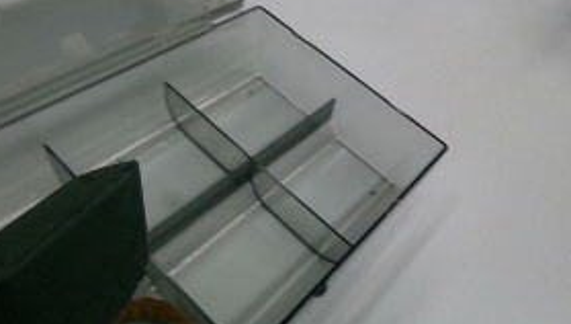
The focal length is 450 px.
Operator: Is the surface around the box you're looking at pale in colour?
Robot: Yes, the surface around the box is pale.
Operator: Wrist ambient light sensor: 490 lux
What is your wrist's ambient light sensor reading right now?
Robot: My wrist's ambient light sensor reads 490 lux.
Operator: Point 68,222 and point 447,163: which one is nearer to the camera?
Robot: Point 68,222
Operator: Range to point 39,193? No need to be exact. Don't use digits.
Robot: Eight inches
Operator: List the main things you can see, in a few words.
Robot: Clear divided box, dark gripper finger, pale surface
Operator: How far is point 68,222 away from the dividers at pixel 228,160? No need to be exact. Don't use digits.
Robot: Six inches
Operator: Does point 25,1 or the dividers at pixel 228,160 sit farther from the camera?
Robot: Point 25,1
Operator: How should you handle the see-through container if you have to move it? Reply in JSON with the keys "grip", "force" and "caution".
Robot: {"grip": "hold it by an outer wall", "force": "gentle", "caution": "the thin, rigid walls could crack if squeezed hard, and the lid is open"}
